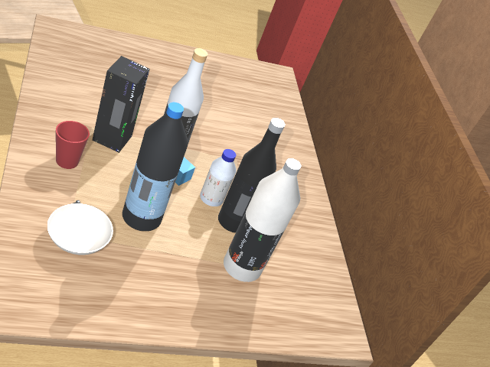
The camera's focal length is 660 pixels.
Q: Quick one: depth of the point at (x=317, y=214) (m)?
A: 1.64
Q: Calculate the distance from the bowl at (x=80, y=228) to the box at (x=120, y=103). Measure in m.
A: 0.30
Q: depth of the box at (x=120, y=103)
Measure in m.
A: 1.48
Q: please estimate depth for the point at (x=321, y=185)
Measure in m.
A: 1.72
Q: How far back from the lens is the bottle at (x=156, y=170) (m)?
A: 1.30
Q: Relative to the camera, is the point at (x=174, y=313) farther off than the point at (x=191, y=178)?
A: no
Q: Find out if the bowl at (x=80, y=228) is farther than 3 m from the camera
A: no
